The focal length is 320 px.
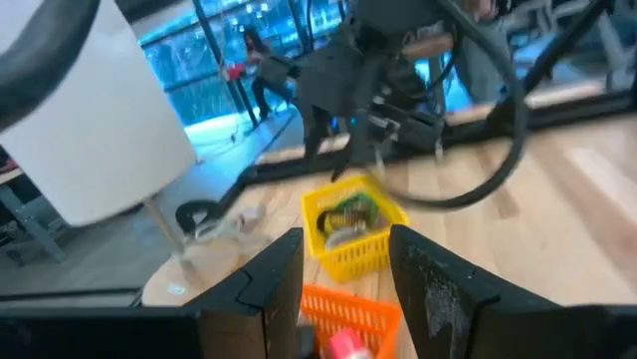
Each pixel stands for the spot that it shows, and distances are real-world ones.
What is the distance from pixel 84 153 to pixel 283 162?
0.484 metres

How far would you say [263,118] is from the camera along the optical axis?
485.9cm

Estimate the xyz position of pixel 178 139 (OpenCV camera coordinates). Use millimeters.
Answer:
(-162, -49, 366)

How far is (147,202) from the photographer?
1.269ft

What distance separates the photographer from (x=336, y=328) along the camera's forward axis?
30.6 cm

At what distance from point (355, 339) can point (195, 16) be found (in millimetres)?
4905

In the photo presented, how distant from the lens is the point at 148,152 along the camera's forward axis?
33.1 centimetres

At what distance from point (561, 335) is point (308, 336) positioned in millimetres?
269

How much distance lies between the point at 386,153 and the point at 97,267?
115.27 inches

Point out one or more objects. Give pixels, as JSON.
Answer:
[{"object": "greenish ring", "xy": [370, 208]}]

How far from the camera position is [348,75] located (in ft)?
0.808

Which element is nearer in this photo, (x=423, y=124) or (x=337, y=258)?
(x=423, y=124)

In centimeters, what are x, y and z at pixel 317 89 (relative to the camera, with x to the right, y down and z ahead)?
(-0.3, -7.2, 25.1)

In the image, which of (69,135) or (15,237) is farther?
(15,237)

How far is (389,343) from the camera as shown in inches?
9.24

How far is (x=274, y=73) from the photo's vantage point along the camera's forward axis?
0.310 metres

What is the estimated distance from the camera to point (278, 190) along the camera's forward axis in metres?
0.663

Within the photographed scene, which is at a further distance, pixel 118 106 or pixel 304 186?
pixel 304 186
